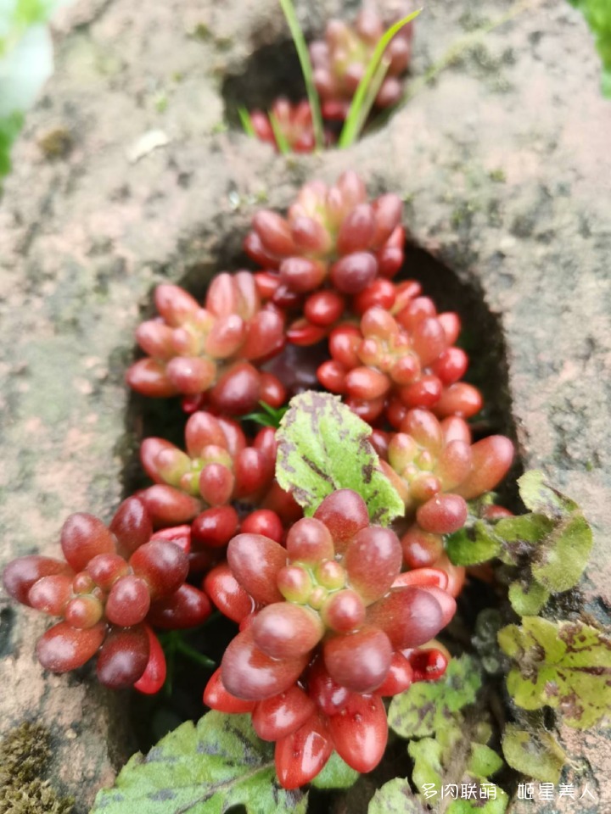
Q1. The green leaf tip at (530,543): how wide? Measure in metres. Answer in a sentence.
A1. I'd estimate 0.021 metres.

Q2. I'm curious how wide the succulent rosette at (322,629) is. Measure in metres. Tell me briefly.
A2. Roughly 0.031 metres.

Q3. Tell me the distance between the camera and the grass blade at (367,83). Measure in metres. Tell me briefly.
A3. Close to 0.180 metres.

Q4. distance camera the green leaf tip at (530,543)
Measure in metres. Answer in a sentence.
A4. I'd estimate 0.126 metres.

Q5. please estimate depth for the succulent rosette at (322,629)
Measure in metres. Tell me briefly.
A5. Roughly 0.107 metres.

